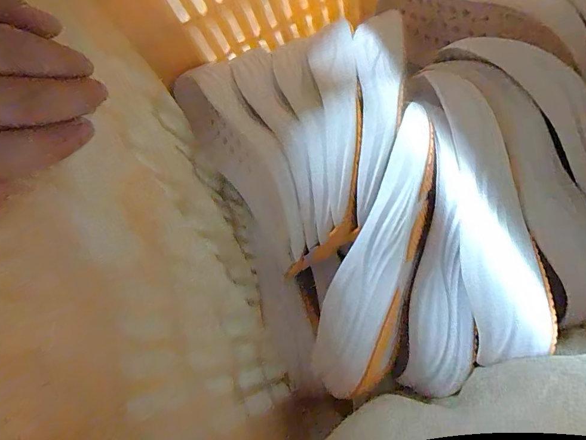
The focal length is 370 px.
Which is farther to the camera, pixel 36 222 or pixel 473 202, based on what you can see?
pixel 473 202

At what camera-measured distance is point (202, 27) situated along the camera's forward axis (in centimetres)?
39.2

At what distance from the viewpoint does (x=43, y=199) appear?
16.9cm

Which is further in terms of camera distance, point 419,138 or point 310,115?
point 310,115

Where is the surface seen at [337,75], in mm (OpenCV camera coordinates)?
(44, -141, 364)

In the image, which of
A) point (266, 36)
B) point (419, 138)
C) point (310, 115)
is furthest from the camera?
point (266, 36)

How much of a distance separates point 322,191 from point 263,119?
0.10 metres

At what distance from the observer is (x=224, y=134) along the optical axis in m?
0.42

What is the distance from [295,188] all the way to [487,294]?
174 mm

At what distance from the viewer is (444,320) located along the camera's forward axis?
29.0 cm

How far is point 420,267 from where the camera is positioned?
0.986 feet

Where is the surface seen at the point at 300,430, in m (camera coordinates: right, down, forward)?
(0.007, 0.195, 0.346)

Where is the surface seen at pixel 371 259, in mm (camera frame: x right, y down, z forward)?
(60, 30, 282)

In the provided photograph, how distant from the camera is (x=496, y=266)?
259mm

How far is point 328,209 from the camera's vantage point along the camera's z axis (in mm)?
319

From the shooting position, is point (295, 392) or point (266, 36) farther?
point (266, 36)

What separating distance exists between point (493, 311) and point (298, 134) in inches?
8.52

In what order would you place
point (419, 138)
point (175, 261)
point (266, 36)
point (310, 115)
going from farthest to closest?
point (266, 36) > point (310, 115) > point (419, 138) > point (175, 261)

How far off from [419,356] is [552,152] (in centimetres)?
18.8

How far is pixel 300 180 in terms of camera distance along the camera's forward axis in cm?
33.2

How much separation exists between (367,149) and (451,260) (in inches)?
4.40

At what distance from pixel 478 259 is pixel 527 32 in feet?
0.69

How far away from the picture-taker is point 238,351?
28.5 centimetres
